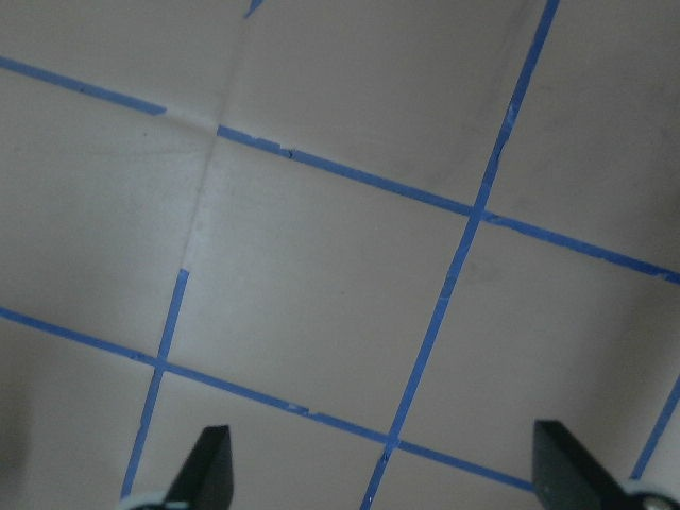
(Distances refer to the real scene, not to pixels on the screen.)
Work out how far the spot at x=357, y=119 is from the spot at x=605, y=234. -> 248 millimeters.
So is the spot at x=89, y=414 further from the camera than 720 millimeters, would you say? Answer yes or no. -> No.
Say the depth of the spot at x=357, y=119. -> 447 millimeters.
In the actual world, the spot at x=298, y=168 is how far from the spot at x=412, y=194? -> 109 millimeters.
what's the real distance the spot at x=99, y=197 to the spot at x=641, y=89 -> 503 millimeters.
